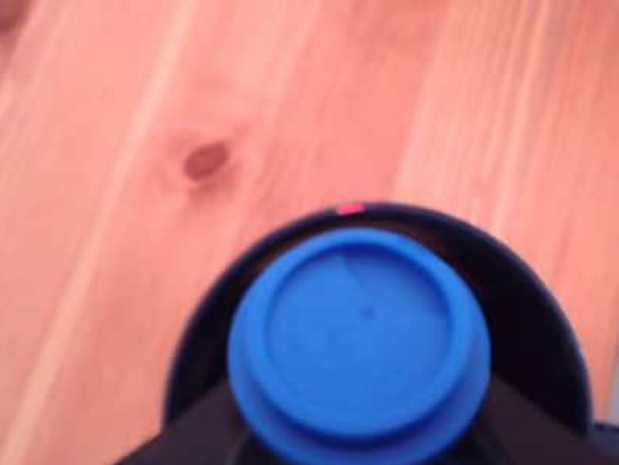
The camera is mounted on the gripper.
pixel column 294, row 459 camera distance (centimetres) = 8.5
pixel column 193, row 163–pixel column 294, row 216 distance (centimetres) = 3.9
lens-to-pixel column 485, row 197 distance (centimetres) = 23.9
